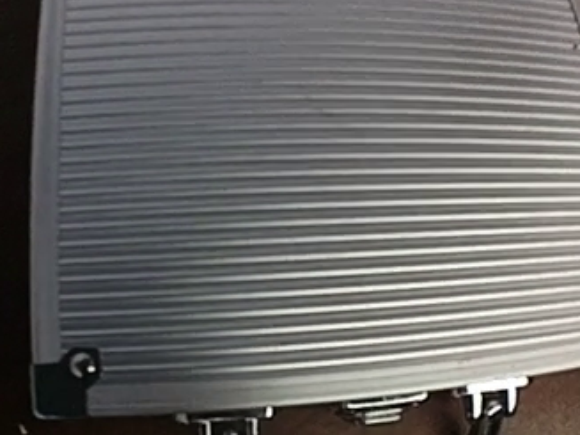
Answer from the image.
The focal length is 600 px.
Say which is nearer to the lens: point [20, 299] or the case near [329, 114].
case near [329, 114]
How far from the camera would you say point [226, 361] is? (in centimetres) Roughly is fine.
15
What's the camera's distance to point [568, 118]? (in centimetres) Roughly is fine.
19
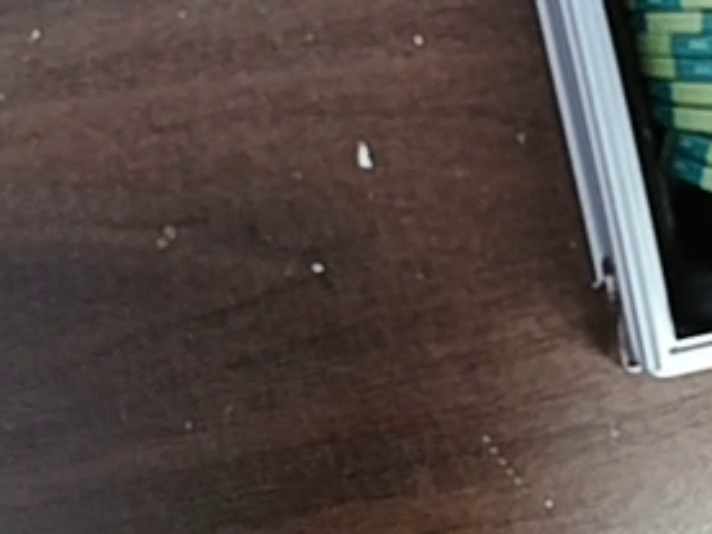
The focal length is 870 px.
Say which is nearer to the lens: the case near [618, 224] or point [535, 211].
case near [618, 224]
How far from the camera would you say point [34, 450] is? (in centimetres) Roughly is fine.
16
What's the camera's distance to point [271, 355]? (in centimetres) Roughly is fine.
15
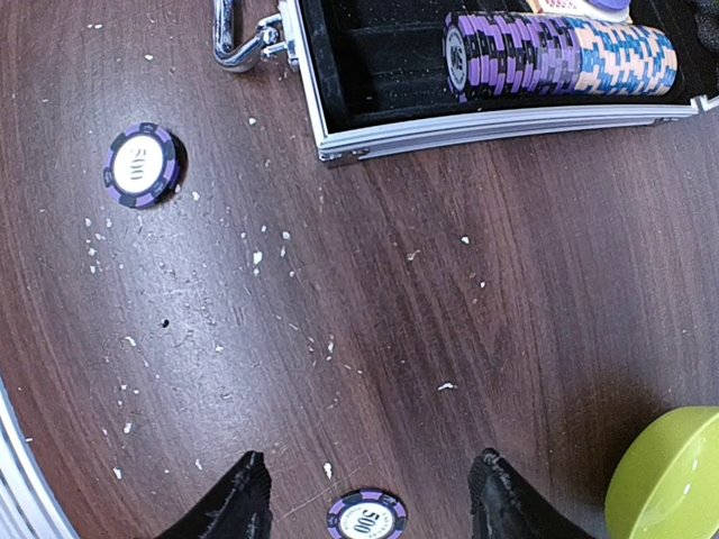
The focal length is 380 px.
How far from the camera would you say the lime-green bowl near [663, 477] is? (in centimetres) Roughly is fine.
12
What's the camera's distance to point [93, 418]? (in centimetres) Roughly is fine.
15
